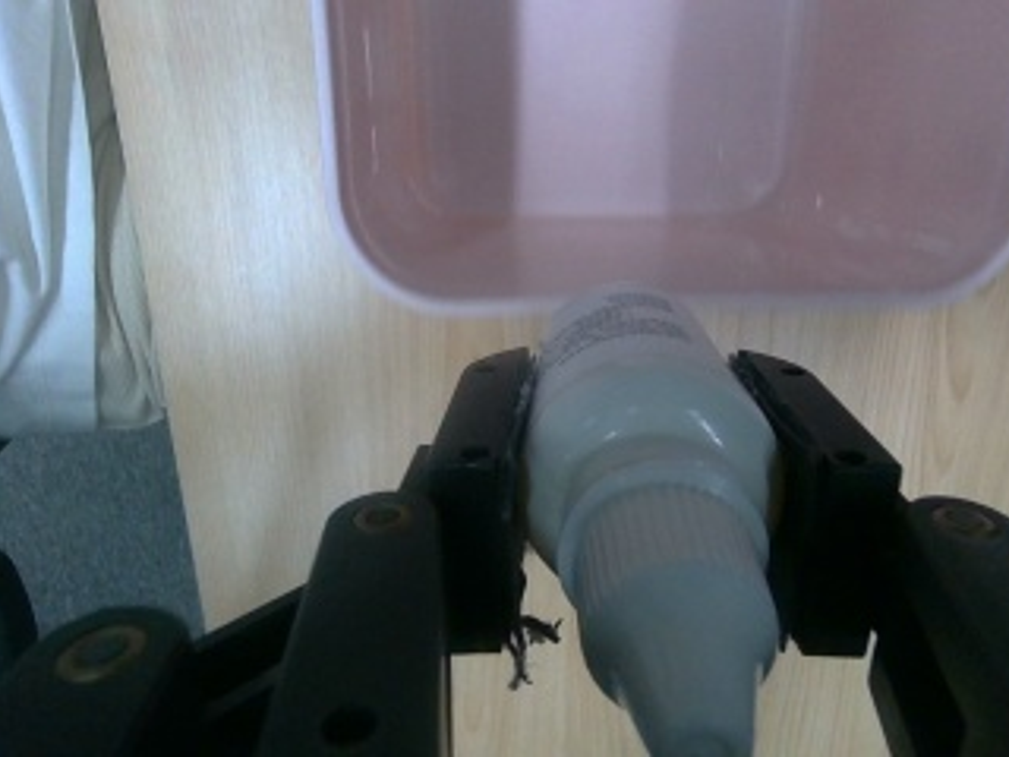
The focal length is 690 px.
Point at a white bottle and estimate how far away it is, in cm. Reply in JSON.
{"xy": [651, 433], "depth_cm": 7.7}
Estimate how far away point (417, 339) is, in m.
0.28
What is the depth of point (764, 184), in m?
0.27
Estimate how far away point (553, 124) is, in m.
0.26
